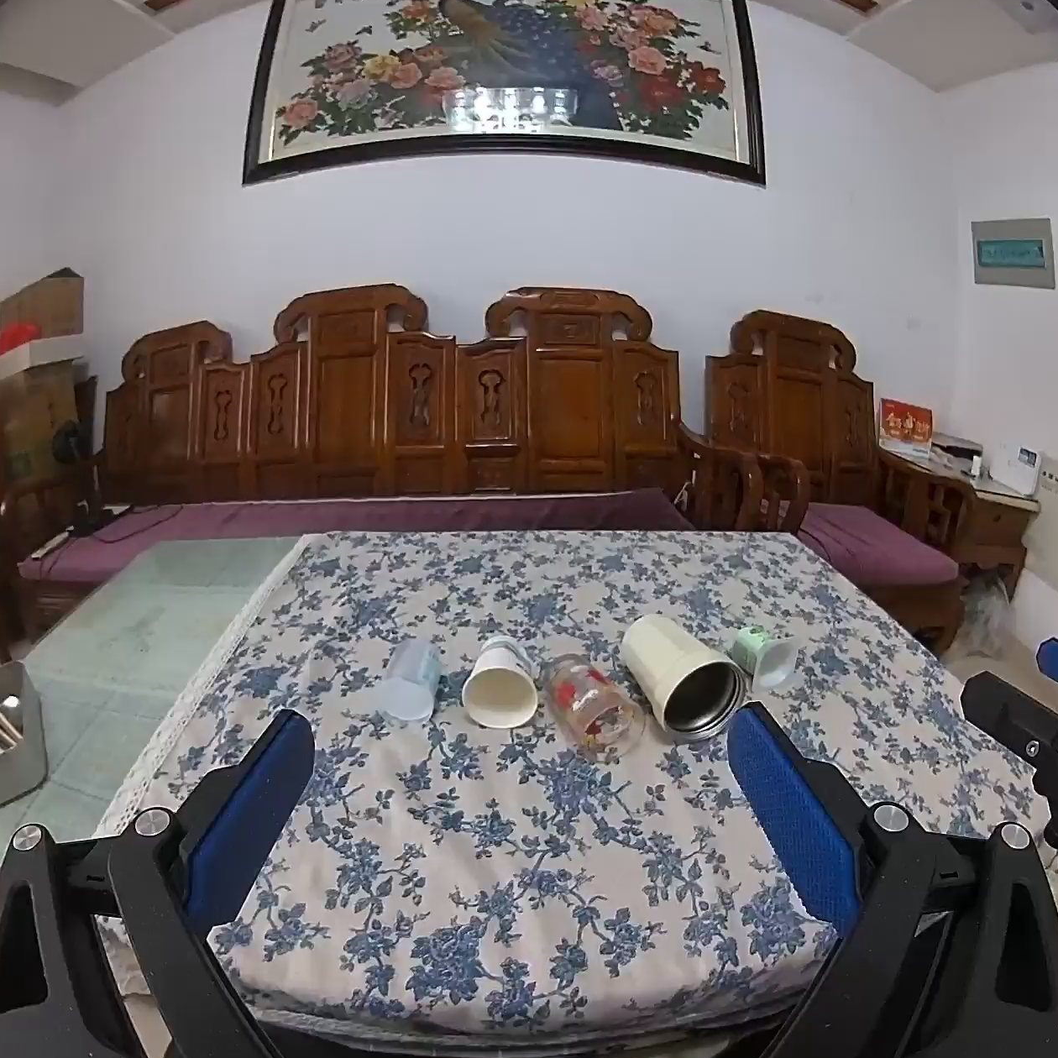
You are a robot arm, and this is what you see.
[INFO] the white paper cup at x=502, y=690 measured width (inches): 2.7
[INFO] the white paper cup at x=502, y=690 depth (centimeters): 47.6
